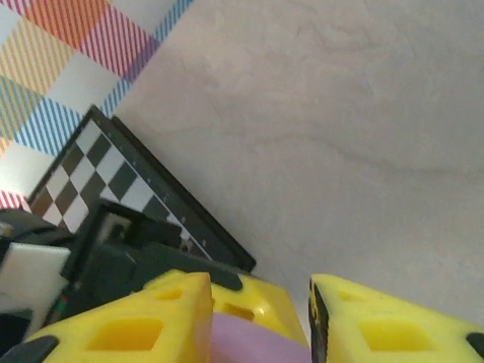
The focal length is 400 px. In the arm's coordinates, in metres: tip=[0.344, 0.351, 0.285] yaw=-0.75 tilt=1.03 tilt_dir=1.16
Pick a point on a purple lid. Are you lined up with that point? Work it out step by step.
Purple lid: pixel (250, 359)
Spot straight below the gripper: (433, 331)
Gap right in the picture ~ -0.013 m
Gap up in the picture ~ -0.014 m
Picture right, in the arm's axes = (cos(yaw), sin(yaw)) = (cos(-0.75), sin(-0.75)) = (0.732, -0.682)
Picture up, in the arm's axes = (-sin(yaw), cos(yaw)) = (0.682, 0.732)
Move = gap right * picture right + gap up * picture up = -0.013 * (0.732, -0.682) + (-0.014) * (0.682, 0.732) = (-0.019, -0.001) m
New position = tip + move = (0.344, 0.351) + (-0.019, -0.001) = (0.325, 0.350) m
Distance to move = sqrt((-0.019)**2 + (-0.001)**2) = 0.019 m
Lined up (within 0.02 m)? 0.019 < 0.02, so yes
